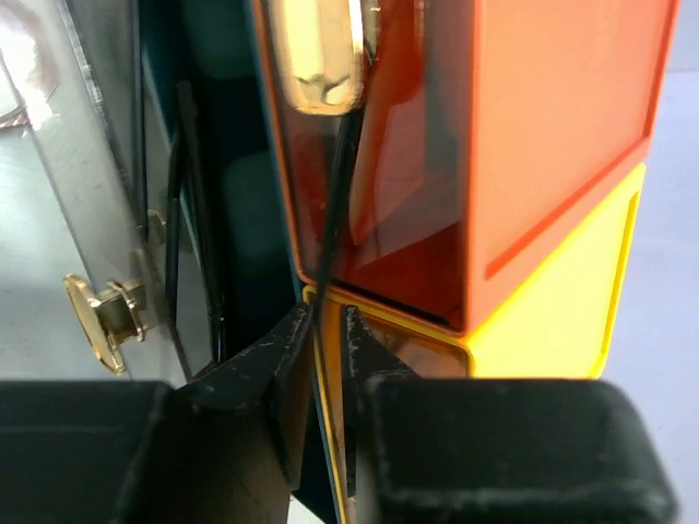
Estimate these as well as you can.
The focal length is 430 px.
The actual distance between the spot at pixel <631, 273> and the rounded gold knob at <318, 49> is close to 66.6cm.
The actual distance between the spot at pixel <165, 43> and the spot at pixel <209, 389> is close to 16.0cm.
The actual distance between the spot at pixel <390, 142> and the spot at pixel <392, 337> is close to 6.3cm.
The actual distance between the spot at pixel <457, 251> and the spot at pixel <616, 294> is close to 24.2cm.
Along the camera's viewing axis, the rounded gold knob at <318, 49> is 10.0cm out.
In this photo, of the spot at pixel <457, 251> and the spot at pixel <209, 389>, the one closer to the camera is the spot at pixel <209, 389>.
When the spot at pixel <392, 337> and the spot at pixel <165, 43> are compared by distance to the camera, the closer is the spot at pixel <392, 337>.
